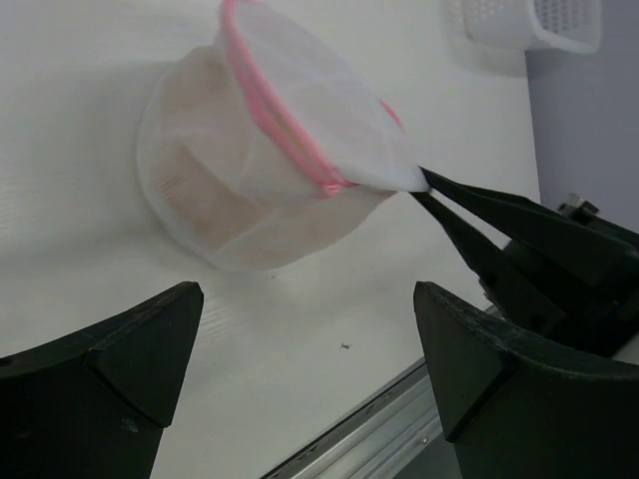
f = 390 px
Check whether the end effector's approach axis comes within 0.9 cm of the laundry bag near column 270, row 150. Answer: No
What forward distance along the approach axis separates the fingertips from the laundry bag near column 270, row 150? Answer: Approx. 3.1 in
